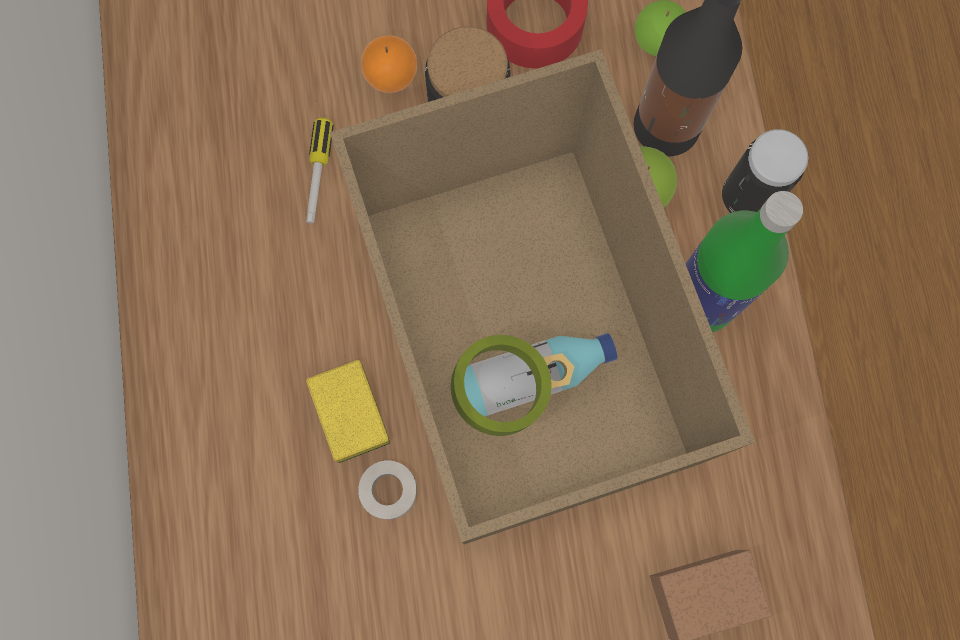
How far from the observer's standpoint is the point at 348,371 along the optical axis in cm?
106.5

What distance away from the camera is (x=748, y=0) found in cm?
208.1

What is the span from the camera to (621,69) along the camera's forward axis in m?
1.17

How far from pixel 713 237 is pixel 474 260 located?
0.957 feet

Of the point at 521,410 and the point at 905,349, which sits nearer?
the point at 521,410

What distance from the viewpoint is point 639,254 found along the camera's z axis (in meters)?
1.00

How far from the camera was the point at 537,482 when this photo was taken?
1.07m

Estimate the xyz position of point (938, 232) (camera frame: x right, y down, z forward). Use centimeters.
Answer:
(88.5, -16.9, 197.3)

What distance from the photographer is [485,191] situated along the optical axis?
3.732ft

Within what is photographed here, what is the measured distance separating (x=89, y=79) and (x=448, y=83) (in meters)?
0.41

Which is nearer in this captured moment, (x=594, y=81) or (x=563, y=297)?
(x=594, y=81)

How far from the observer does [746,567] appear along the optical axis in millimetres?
992

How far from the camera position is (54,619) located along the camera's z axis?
0.84 meters

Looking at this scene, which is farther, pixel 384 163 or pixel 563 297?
pixel 563 297

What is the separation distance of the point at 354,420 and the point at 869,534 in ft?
3.88

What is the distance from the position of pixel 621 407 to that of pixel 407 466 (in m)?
0.23

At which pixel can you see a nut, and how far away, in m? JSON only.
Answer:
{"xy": [566, 367], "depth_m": 1.022}

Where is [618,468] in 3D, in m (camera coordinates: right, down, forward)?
(0.145, 0.155, 1.070)
